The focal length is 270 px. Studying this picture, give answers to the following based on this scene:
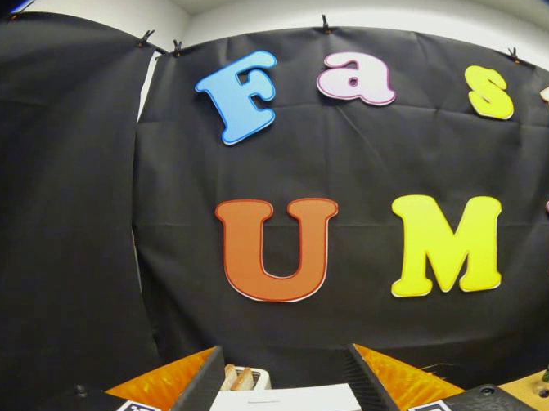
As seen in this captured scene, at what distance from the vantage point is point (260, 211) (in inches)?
25.23

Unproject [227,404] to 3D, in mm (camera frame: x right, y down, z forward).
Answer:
(-45, 184, 153)

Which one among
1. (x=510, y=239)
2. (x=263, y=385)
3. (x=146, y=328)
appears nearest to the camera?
(x=263, y=385)

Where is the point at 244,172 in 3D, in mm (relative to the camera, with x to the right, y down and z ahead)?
(-78, -96, 661)

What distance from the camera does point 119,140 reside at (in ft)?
2.081

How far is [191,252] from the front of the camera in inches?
25.54

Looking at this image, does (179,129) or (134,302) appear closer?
(134,302)

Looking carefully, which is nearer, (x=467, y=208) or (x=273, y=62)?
(x=467, y=208)

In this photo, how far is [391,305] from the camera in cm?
55.3

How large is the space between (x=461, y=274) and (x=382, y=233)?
256 mm

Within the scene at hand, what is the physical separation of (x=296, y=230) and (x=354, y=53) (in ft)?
2.039

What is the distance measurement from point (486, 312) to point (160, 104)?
1.192 meters

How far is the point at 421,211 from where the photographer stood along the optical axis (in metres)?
0.569

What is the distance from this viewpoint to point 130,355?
53.3cm

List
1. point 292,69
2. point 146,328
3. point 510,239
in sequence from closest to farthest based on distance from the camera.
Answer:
point 510,239 → point 146,328 → point 292,69

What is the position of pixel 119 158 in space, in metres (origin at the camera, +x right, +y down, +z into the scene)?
(-0.437, -0.162, 0.634)

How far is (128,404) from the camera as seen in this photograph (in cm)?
5.6

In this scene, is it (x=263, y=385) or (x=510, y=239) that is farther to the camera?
(x=510, y=239)

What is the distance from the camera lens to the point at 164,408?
63 mm

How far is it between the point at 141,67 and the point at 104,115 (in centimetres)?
25.8

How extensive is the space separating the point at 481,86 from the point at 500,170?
1.004 ft

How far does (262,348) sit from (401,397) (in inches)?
24.59

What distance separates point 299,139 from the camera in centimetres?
64.6
